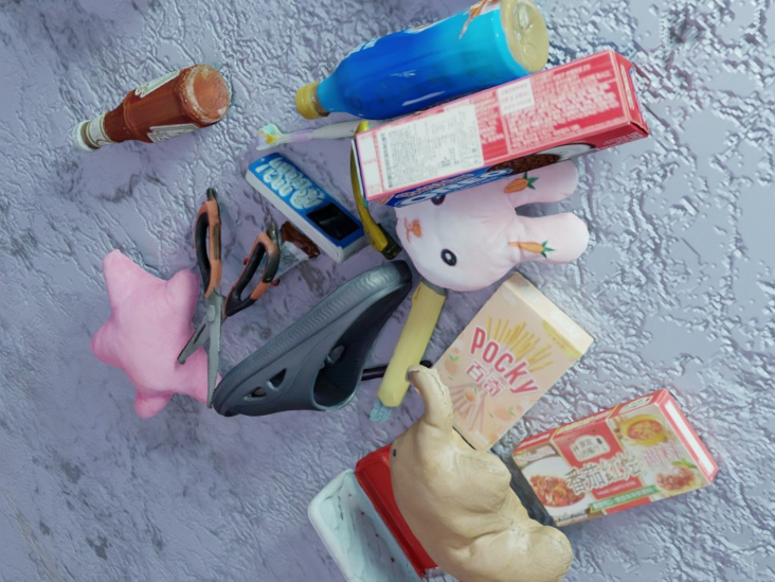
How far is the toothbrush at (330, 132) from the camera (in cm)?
84.6
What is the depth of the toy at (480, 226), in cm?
76.9
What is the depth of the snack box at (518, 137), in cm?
70.9
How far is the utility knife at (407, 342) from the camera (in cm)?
88.3
